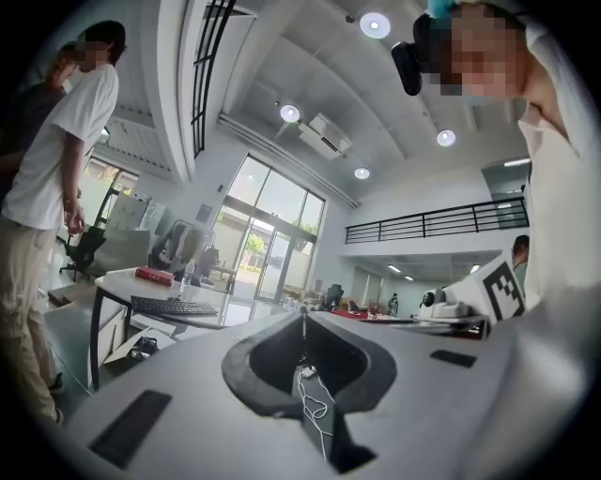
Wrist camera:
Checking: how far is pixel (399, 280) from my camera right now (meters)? Somewhere near 6.075 m.
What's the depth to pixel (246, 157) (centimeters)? It's 412.9 cm away.
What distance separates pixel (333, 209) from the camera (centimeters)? 569.2 cm or so.
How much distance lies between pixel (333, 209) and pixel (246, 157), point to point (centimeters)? approx 383.8 cm
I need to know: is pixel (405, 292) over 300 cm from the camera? Yep.
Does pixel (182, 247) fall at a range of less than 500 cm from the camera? Yep.
